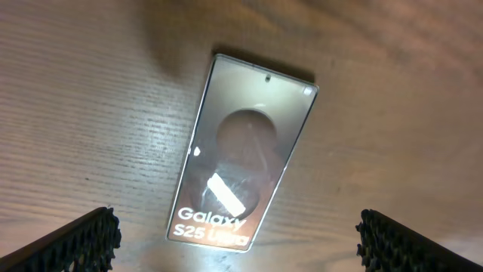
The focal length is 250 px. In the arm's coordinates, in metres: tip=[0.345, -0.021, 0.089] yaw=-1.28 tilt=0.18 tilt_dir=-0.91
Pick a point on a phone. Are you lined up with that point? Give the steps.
Phone: pixel (257, 101)
Where the gripper would land: (220, 131)
Error right in the image: about 0.027 m
Error up in the image: about 0.023 m
Image right, in the arm's axes = (cos(yaw), sin(yaw)) = (cos(-1.28), sin(-1.28)) = (0.287, -0.958)
Image up, in the arm's axes = (-sin(yaw), cos(yaw)) = (0.958, 0.287)
Move = error right * image right + error up * image up = 0.027 * (0.287, -0.958) + 0.023 * (0.958, 0.287) = (0.030, -0.019) m
Target = tip + move = (0.345, -0.021) + (0.030, -0.019) = (0.375, -0.040) m
Distance to move = sqrt(0.030^2 + (-0.019)^2) = 0.036 m
Lined up (within 0.02 m)? 0.036 >= 0.02, so no
